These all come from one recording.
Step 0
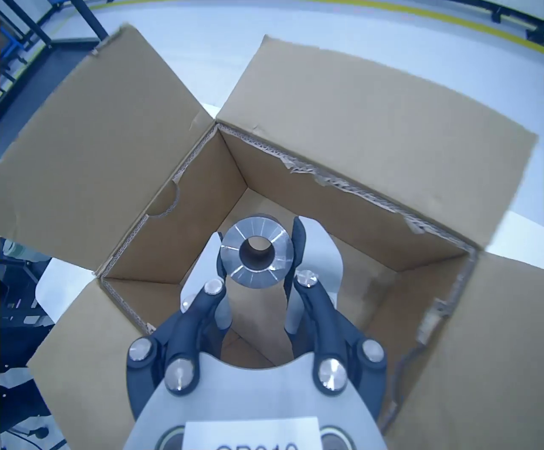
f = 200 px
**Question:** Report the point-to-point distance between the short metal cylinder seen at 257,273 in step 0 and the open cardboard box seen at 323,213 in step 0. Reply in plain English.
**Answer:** I'd say 0.21 metres.

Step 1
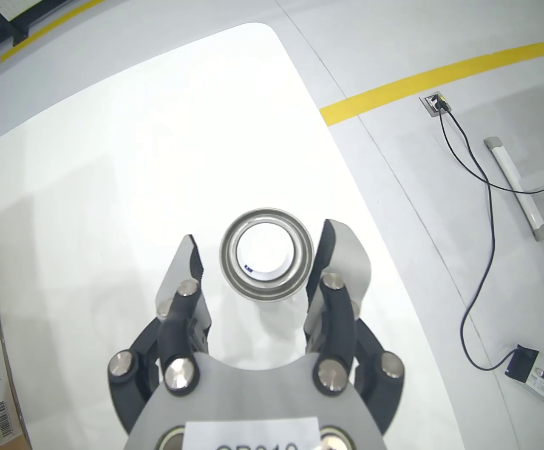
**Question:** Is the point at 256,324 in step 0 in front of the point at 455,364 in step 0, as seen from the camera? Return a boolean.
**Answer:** false

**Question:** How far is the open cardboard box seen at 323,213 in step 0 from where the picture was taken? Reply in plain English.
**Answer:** It's 0.29 metres away.

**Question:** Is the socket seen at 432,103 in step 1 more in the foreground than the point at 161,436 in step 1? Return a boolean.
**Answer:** false

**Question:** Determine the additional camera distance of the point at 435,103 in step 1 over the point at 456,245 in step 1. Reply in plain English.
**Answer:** I'd say 0.14 metres.

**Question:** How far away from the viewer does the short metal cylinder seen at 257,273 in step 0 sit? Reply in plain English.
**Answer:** Around 0.10 metres.

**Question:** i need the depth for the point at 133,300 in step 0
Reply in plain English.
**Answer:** Looks like 0.23 metres.

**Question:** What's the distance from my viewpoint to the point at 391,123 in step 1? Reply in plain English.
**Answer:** The depth is 0.88 metres.

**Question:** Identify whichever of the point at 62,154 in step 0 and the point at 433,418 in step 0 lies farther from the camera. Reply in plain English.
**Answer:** The point at 62,154 in step 0, I'd say.

